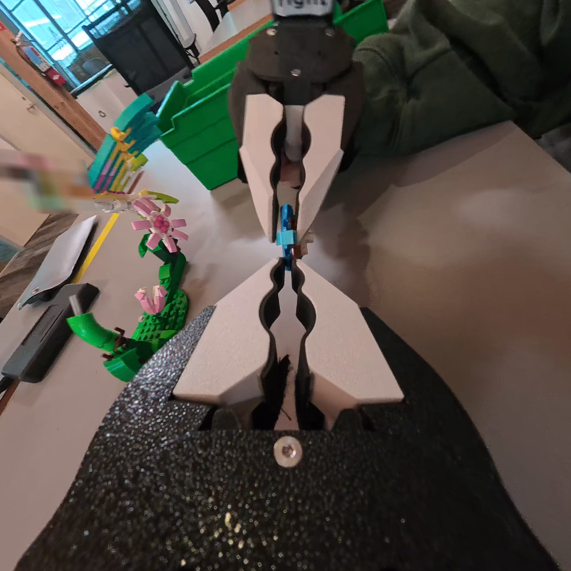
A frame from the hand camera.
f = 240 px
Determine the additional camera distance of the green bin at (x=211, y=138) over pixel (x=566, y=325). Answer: 181 mm
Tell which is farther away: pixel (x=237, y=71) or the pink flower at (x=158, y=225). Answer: The pink flower at (x=158, y=225)
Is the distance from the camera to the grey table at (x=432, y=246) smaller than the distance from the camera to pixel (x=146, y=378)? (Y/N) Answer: N
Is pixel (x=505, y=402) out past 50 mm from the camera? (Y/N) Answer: Y
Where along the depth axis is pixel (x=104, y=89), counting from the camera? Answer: 3229 mm
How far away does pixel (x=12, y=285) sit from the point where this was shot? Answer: 2498 mm
